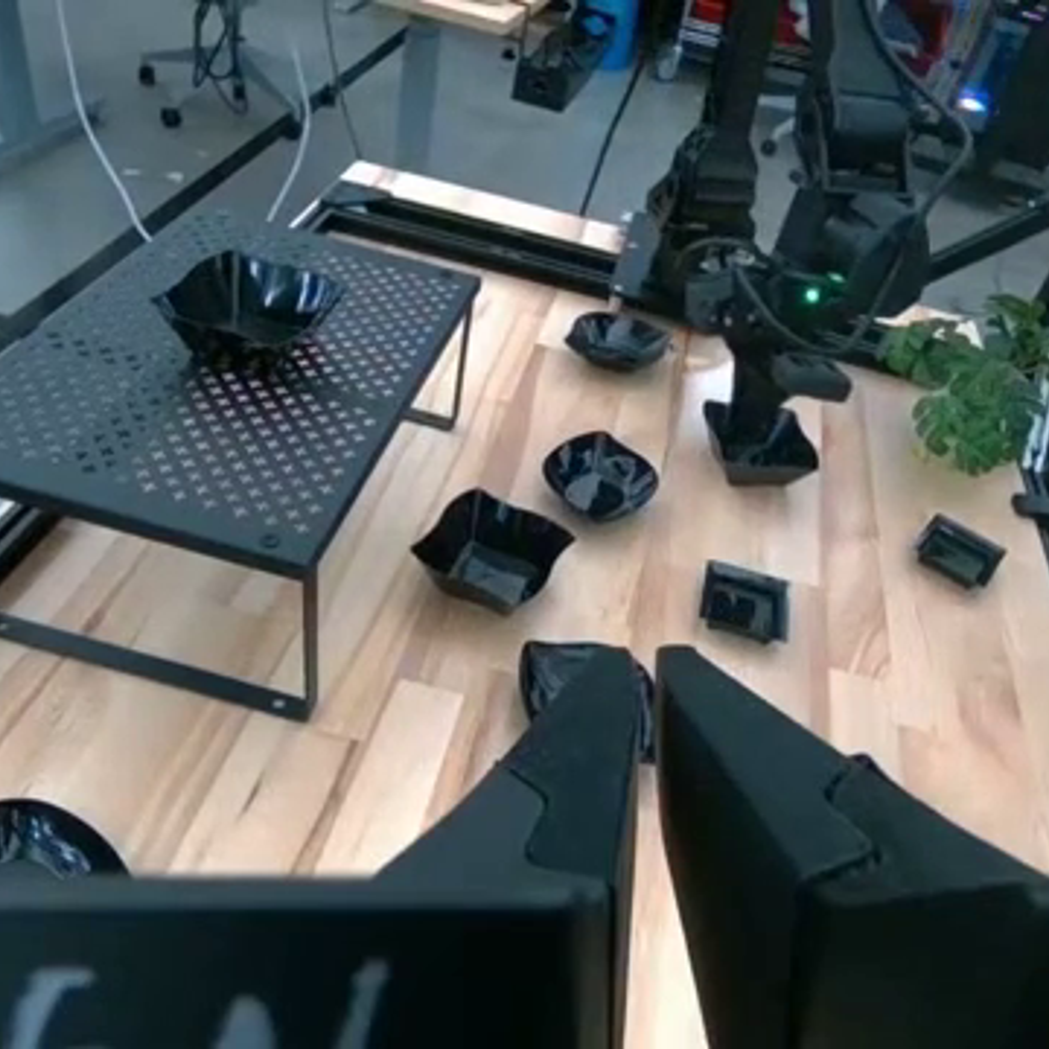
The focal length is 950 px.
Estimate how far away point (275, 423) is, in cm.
51.3
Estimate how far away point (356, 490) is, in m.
0.492
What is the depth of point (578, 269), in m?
0.978
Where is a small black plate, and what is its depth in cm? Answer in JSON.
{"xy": [493, 543], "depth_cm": 64.0}
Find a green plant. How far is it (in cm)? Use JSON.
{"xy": [986, 380], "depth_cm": 80.9}
